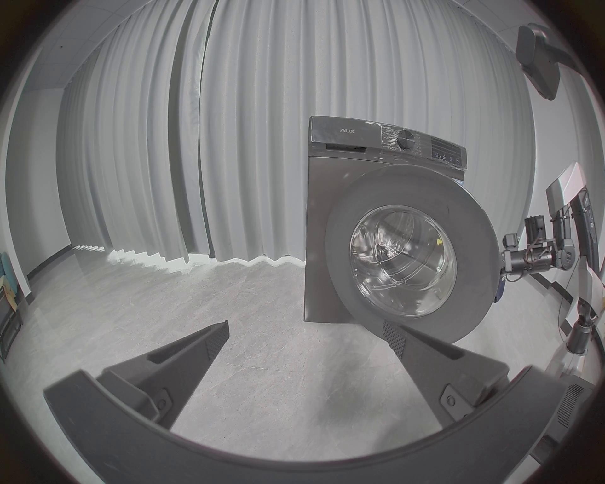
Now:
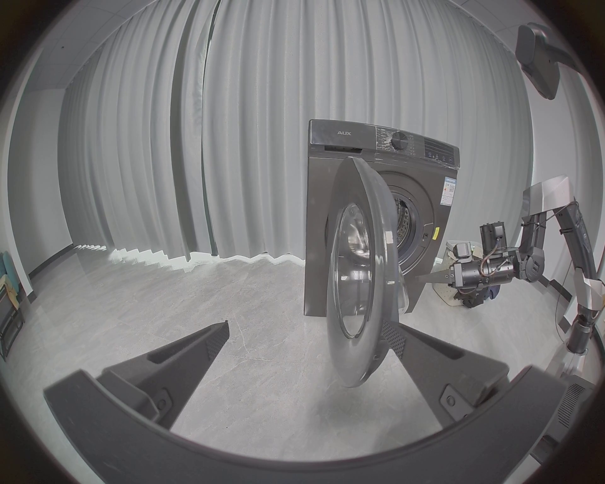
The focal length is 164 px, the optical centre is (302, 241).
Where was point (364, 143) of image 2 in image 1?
[368, 142]
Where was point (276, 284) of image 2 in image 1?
[275, 287]
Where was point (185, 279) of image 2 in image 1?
[182, 282]
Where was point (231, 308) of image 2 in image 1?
[228, 313]
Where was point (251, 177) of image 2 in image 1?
[250, 177]
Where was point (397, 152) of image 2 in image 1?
[403, 152]
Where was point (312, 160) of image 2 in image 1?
[312, 160]
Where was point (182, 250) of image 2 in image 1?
[180, 251]
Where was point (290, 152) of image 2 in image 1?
[290, 151]
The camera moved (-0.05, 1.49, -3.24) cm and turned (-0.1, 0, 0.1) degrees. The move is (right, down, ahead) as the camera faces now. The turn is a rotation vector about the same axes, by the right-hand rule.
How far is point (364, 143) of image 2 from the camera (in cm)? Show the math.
In image 1: (368, 142)
Lens distortion: too large to triangulate
Estimated depth ~ 44.8 cm
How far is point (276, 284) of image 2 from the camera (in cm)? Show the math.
In image 1: (275, 287)
Lens distortion: small
Without the rotation = (275, 287) rotated by (0.1, 0, -0.1) degrees = (275, 287)
Parallax in y = 287 - 284 = 3 px, too small to triangulate
Estimated depth ~ 102.7 cm
